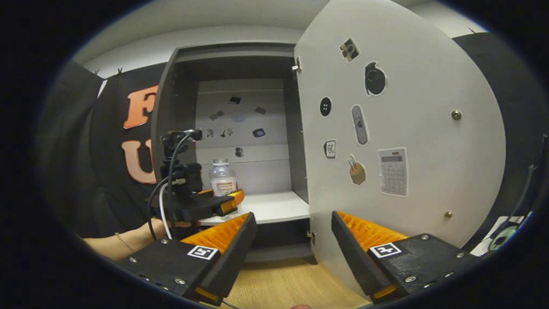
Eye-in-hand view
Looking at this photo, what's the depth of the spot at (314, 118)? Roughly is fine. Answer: 34 centimeters or so.
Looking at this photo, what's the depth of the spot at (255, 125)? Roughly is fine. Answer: 71 centimeters or so.
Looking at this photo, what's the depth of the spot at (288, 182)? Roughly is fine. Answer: 74 centimeters or so.
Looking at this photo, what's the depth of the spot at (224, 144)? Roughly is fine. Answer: 70 centimeters or so.
